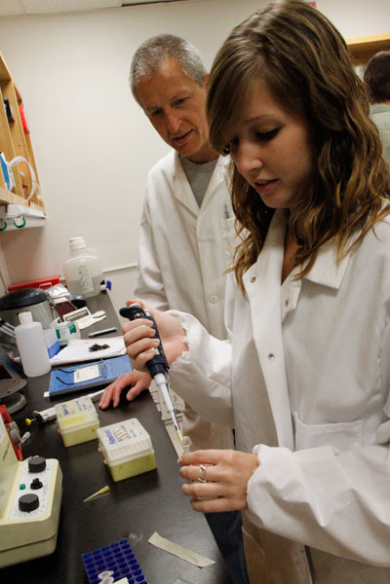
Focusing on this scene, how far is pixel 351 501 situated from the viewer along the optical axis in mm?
697

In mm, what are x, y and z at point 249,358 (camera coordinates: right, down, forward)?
(123, 152, 1008)

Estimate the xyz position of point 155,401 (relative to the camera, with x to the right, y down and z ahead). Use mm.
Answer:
(-128, 354, 1431)

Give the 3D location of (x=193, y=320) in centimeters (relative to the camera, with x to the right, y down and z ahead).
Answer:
(0, 8, 119)

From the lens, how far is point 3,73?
2561 mm

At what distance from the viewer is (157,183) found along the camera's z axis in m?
1.90

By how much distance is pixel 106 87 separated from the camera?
3463mm

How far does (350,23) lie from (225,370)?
12.8 feet

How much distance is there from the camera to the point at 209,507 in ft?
2.41

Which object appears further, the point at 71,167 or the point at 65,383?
the point at 71,167

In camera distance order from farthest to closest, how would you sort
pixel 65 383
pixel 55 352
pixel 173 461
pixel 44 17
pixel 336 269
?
1. pixel 44 17
2. pixel 55 352
3. pixel 65 383
4. pixel 173 461
5. pixel 336 269

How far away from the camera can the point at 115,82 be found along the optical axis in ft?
11.4

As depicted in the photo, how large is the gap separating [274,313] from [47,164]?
10.0ft

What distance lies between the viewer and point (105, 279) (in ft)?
12.1

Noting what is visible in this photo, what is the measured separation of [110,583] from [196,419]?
0.91 m

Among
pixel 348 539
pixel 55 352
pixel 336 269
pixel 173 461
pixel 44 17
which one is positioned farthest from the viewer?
pixel 44 17

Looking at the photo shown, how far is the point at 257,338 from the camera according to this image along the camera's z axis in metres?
0.93

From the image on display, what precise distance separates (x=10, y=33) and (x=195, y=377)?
332cm

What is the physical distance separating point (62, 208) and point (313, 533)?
10.8 feet

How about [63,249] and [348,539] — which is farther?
[63,249]

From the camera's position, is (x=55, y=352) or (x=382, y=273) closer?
(x=382, y=273)

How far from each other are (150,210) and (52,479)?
3.98ft

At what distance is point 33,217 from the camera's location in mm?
2713
